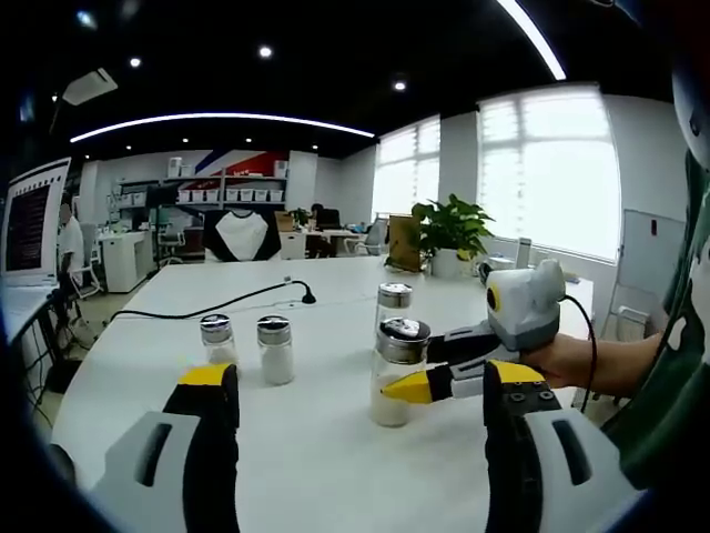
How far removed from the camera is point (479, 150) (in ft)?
7.561

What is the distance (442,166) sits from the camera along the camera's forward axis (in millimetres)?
2824

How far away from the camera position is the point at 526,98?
1.621m

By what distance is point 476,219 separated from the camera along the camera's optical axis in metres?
0.873

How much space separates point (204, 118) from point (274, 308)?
15.660ft

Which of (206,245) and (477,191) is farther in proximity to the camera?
(477,191)

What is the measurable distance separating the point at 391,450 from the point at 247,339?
1.023 ft

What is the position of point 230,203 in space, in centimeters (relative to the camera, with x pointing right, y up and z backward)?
(-269.9, 122.5, -408.2)

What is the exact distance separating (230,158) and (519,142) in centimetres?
535.7

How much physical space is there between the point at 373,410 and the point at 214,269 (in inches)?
34.84

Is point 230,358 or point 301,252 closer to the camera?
point 230,358

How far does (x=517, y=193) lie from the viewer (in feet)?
6.543

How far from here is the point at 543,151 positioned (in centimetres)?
164.3

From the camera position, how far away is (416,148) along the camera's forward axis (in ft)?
10.922

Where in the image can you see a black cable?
(212,309)

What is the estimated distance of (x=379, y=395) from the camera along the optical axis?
0.208 m

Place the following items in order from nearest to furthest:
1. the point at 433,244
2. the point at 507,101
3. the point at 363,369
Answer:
the point at 363,369, the point at 433,244, the point at 507,101

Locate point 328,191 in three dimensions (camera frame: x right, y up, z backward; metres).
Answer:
(-0.816, 1.744, -5.392)
